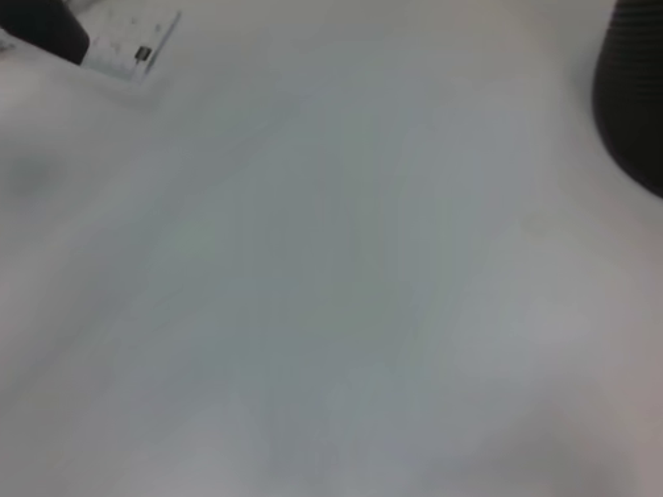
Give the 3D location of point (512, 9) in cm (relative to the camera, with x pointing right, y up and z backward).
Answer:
(5.9, 7.8, -26.7)

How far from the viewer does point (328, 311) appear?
0.818 ft

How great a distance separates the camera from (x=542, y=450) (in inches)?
9.01

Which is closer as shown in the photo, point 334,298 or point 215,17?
point 334,298

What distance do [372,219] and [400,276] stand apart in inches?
0.82

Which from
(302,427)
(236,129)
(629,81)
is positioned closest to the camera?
(629,81)

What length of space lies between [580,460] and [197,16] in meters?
0.19

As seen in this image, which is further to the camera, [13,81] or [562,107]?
[13,81]

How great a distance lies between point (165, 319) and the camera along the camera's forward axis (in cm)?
25.7

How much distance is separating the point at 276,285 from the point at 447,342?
0.186 ft

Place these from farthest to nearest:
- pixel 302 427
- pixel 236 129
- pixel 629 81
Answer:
pixel 236 129
pixel 302 427
pixel 629 81

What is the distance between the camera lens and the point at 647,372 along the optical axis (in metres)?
0.23

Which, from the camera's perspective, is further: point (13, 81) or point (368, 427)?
point (13, 81)

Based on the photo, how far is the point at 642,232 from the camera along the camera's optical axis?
0.790 ft

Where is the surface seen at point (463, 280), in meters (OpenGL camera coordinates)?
(0.040, -0.010, -0.245)

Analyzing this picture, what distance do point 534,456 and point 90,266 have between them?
0.15 meters

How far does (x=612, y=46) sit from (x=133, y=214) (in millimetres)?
156

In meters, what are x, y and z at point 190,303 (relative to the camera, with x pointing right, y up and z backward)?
(-0.046, -0.018, -0.257)

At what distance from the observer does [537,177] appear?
25.0 centimetres

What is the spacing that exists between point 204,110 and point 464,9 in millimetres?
93

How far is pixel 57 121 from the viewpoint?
283 millimetres

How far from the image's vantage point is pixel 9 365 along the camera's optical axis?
0.26 m

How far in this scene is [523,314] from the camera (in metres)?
0.24
